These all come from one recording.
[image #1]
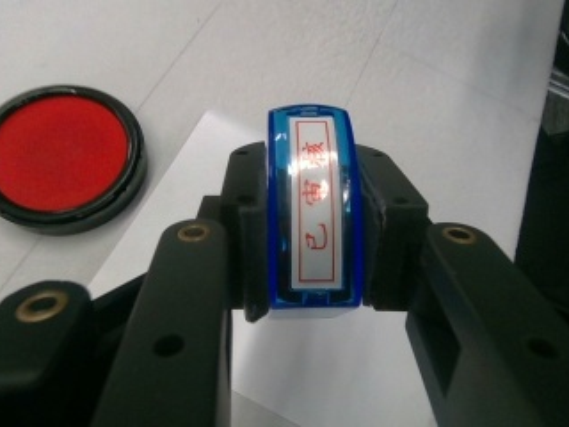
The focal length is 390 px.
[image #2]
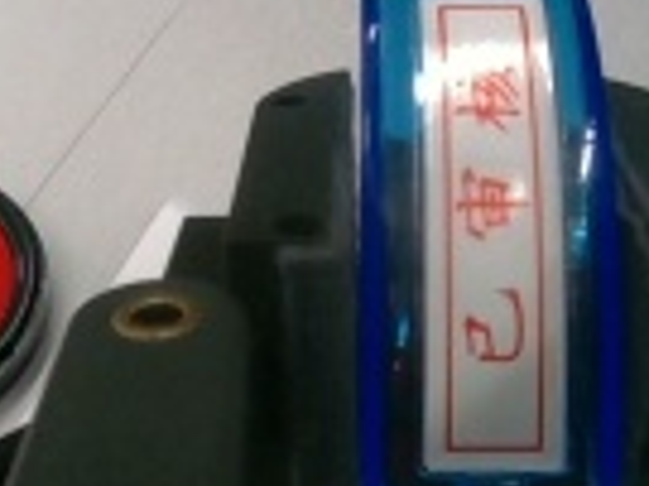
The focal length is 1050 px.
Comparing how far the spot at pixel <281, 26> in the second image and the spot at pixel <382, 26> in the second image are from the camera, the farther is the spot at pixel <281, 26> in the second image.
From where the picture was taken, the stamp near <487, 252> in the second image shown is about 94mm away.
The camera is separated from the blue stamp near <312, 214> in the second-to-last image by 94mm.
